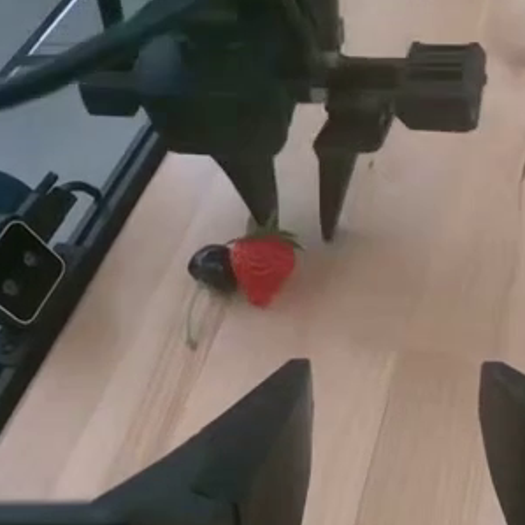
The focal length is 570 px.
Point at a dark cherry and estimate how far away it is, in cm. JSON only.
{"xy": [211, 267], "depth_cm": 29.5}
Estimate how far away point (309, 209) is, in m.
0.329
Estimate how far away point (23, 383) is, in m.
0.303
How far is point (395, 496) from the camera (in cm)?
23.3
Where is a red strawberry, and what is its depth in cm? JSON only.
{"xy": [262, 251], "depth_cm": 28.9}
